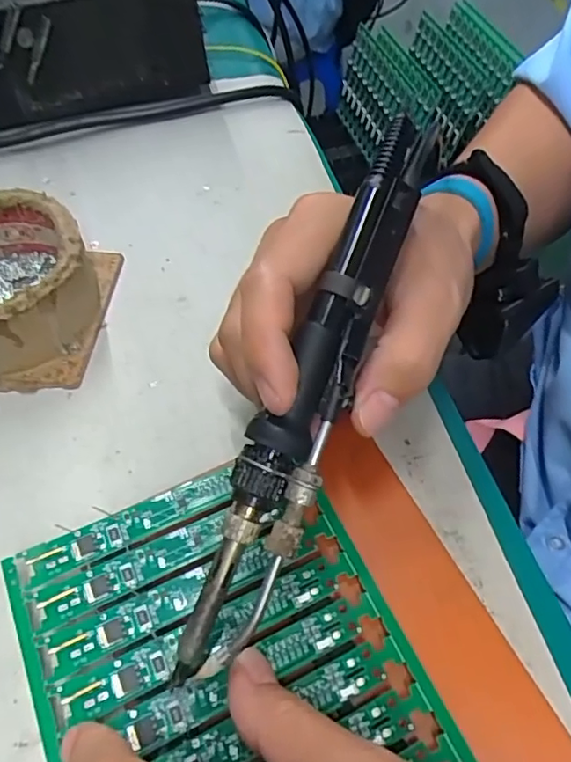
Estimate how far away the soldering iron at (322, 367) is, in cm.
20.8
